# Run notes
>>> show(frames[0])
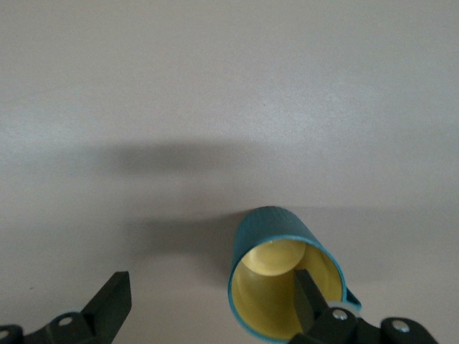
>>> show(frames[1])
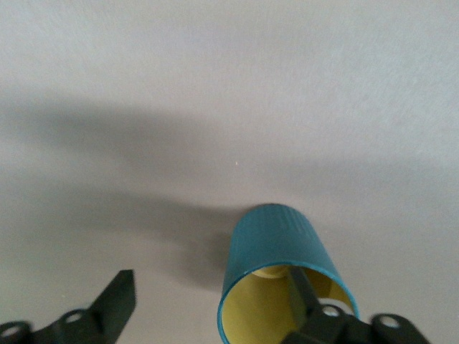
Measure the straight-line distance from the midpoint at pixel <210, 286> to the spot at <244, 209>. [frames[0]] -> Somewhere around 0.089 m.
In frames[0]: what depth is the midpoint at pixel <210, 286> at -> Roughly 0.288 m.
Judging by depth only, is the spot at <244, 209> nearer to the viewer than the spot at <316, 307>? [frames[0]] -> Nope.
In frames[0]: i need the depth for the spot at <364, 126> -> It's roughly 0.261 m from the lens.
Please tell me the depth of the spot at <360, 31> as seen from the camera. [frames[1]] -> 0.201 m or so.
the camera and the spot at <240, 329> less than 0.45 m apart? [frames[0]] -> Yep.
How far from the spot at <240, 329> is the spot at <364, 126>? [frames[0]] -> That's roughly 0.244 m.
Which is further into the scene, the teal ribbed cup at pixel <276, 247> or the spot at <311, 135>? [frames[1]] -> I'd go with the spot at <311, 135>.
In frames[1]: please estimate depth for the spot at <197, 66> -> 0.213 m or so.
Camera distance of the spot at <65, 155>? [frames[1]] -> Close to 0.239 m.
